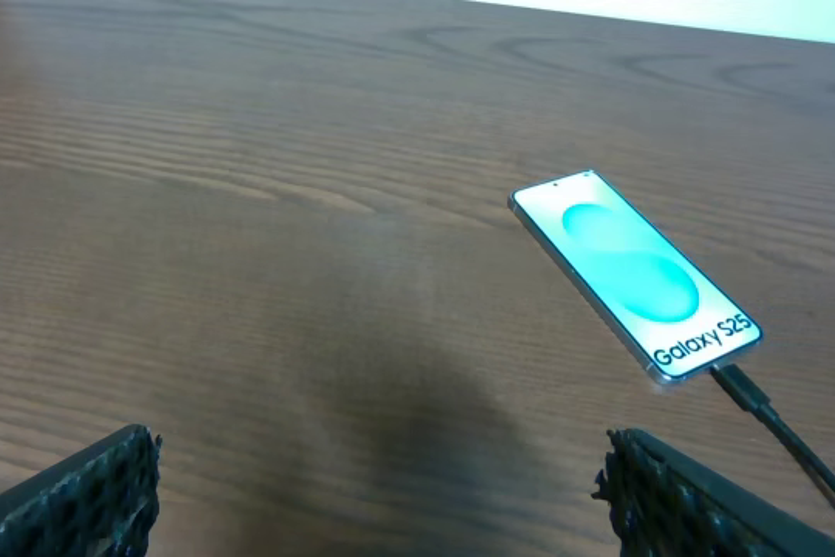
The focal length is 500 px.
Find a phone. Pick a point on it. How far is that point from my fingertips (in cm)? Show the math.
Where the fingertips would meet: pixel (376, 457), depth ≈ 9.5 cm
Phone: pixel (678, 322), depth ≈ 26.0 cm
Ahead = object depth - fingertip depth = 26.0 - 9.5 = 16.5 cm
Right of the fingertips ≈ 15.5 cm
Down from the fingertips ≈ -1.1 cm
Straight-line distance = sqrt(ahead^2 + right^2 + down^2) = sqrt(16.5^2 + 15.5^2 + (-1.1)^2) = 22.7 cm
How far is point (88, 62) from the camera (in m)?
0.407
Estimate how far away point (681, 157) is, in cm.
37.1
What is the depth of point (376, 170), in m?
0.338
